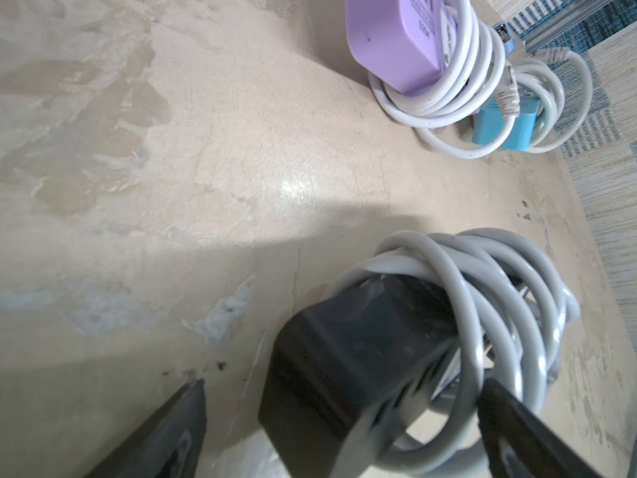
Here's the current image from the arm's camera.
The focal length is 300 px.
- depth check: the spot at [600, 367] beyond the spot at [457, 108]? Return a boolean.
- True
- Depth-wise, how much farther is the spot at [531, 235] than the spot at [310, 218]?
- 0.183 metres, approximately.
- Roughly how far is the spot at [310, 218] from the spot at [457, 108] in the actual scene?
- It's about 0.130 metres.
